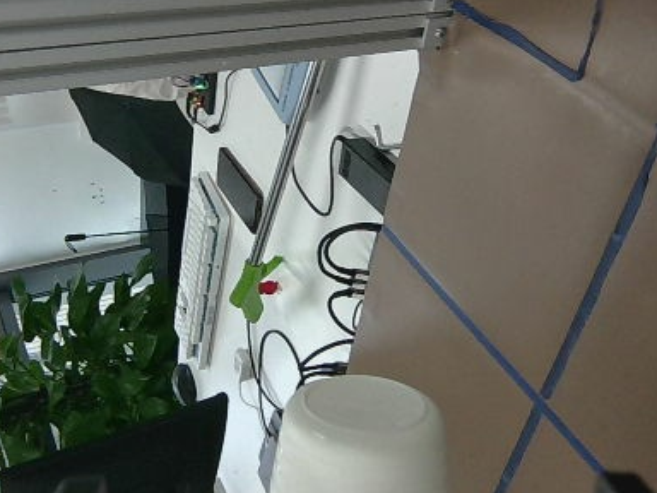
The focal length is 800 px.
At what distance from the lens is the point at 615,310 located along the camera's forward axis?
0.55m

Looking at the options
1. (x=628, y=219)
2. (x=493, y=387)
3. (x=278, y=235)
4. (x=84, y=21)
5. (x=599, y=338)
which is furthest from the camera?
(x=278, y=235)

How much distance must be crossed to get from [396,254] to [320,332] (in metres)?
0.38

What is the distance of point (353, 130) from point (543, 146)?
1.273 feet

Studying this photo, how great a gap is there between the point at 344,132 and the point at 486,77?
1.196 ft

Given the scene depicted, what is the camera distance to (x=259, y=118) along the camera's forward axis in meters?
1.17

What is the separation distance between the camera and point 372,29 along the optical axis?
592 mm

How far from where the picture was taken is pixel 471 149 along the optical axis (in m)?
0.65

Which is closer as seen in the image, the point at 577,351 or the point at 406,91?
the point at 577,351

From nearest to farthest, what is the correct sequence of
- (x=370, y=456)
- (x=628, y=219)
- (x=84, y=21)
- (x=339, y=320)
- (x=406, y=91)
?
(x=370, y=456)
(x=84, y=21)
(x=628, y=219)
(x=406, y=91)
(x=339, y=320)

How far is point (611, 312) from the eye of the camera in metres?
0.56

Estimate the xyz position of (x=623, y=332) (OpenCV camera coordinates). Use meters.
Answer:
(0.199, 0.058, 0.552)

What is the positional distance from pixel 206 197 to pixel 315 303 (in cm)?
35.9

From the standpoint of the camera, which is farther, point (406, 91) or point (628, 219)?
point (406, 91)

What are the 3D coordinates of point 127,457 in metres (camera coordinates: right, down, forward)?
(-0.271, 0.284, 1.074)

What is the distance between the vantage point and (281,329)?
1.26 metres

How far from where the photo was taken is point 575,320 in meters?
0.59

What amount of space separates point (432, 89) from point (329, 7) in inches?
5.73

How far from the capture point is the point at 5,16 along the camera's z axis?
0.46 meters

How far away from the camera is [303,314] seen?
3.864ft

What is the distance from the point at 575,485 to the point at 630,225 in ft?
0.72

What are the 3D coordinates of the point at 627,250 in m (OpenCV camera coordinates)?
(0.195, 0.002, 0.533)

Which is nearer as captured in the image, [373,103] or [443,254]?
[443,254]
